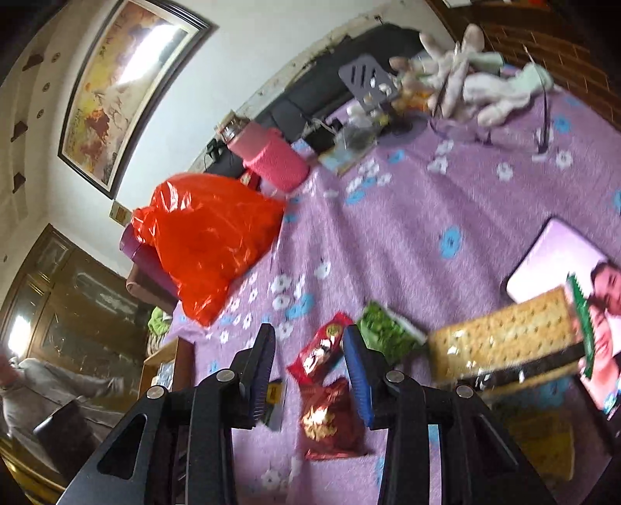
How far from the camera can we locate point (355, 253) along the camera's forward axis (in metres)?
0.229

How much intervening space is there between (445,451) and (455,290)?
120 mm

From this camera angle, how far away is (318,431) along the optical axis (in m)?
0.130

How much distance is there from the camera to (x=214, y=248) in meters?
0.349

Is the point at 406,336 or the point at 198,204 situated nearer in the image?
the point at 406,336

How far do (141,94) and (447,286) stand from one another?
2102 millimetres

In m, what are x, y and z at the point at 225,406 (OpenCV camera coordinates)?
(-0.027, 0.045, 0.066)

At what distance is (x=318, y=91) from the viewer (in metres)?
1.063

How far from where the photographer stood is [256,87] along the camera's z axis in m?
1.214

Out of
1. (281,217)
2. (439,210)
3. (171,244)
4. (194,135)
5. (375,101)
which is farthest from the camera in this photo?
(194,135)

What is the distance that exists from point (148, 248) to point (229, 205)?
233 mm

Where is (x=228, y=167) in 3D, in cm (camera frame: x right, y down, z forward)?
(-53.1, -68.3, 145.1)

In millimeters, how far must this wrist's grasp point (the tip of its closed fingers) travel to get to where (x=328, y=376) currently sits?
75

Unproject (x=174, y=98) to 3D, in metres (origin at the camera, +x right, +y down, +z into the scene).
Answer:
(-0.942, -1.214, 1.187)

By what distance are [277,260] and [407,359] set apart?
0.209m

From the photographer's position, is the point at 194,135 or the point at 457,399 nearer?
the point at 457,399

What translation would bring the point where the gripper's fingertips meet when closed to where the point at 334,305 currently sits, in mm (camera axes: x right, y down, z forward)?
(24, -3, 87)

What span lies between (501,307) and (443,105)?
0.236 m

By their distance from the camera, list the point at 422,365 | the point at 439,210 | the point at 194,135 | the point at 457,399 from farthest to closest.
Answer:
the point at 194,135
the point at 439,210
the point at 422,365
the point at 457,399

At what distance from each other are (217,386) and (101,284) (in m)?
3.651

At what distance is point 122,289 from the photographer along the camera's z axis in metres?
2.650

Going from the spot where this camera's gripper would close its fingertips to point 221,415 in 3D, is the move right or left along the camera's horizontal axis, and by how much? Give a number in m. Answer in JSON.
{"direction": "left", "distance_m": 0.027}

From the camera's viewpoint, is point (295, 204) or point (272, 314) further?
point (295, 204)

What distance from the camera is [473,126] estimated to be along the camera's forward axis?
167mm

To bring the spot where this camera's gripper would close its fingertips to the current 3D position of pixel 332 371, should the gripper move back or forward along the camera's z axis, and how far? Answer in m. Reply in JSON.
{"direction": "forward", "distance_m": 0.052}

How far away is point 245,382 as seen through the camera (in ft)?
0.250

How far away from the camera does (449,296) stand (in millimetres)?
145
